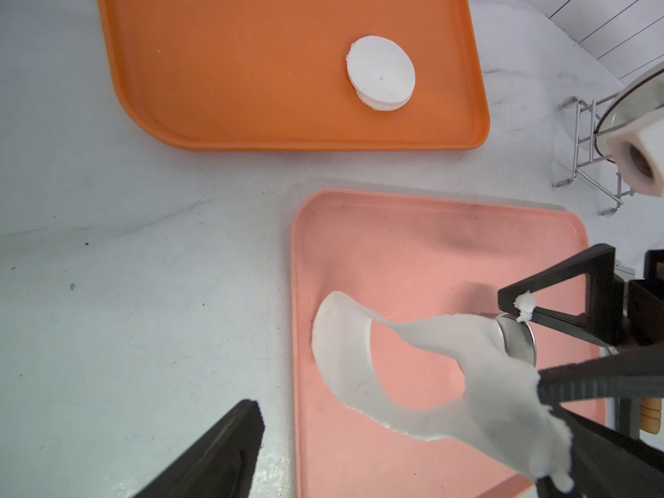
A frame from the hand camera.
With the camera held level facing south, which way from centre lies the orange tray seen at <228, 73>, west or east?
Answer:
east
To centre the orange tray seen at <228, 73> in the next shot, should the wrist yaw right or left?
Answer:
left
